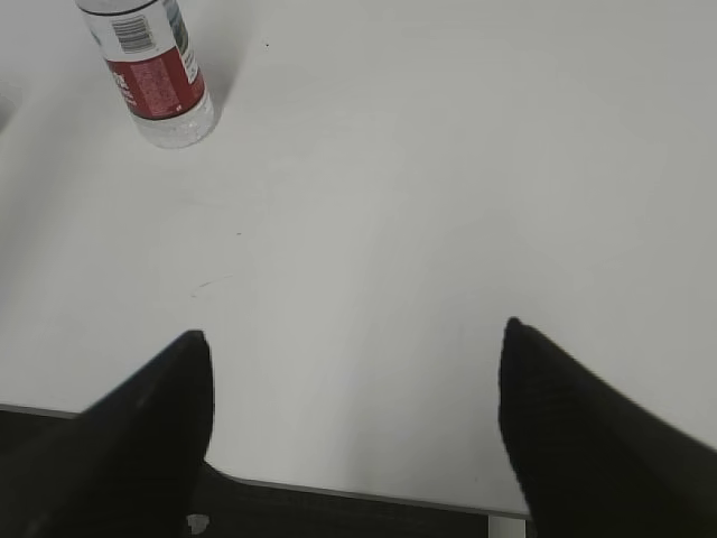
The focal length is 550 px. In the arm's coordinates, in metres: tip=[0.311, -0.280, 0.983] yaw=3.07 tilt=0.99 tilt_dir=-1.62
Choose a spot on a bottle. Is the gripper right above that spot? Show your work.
Bottle: at (152, 71)
Spot straight below the gripper: (361, 507)
Offset right in the picture ≈ -0.141 m
Offset up in the picture ≈ 0.273 m
Picture right, in the arm's axes = (cos(yaw), sin(yaw)) = (cos(3.07), sin(3.07)) = (-0.997, 0.072)
Picture up, in the arm's axes = (-sin(yaw), cos(yaw)) = (-0.072, -0.997)
Move = offset right × picture right + offset up × picture up = -0.141 × (-0.997, 0.072) + 0.273 × (-0.072, -0.997) = (0.121, -0.282) m
New position = tip + move = (0.311, -0.280) + (0.121, -0.282) = (0.432, -0.562) m
Length of the move = √(0.121² + (-0.282)²) = 0.307 m
Lined up (within 0.02 m)? 0.307 ≥ 0.02, so no
